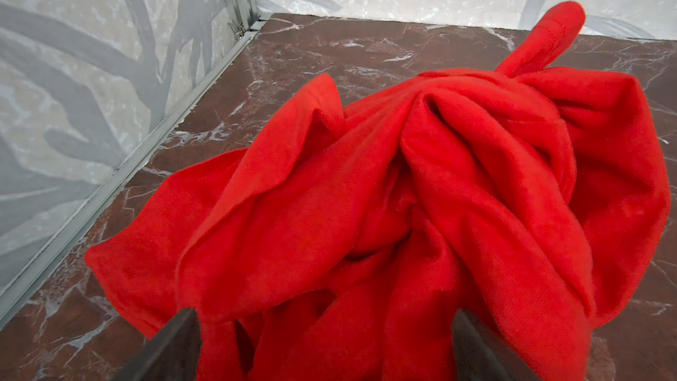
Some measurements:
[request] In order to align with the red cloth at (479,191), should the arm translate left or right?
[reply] Right
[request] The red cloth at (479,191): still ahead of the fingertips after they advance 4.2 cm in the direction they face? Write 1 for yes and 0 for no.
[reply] 0
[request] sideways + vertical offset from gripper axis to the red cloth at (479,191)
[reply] Right by 5.2 cm / up by 3.1 cm
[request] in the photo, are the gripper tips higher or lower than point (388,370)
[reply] Higher
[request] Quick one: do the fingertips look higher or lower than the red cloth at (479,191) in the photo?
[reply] Lower
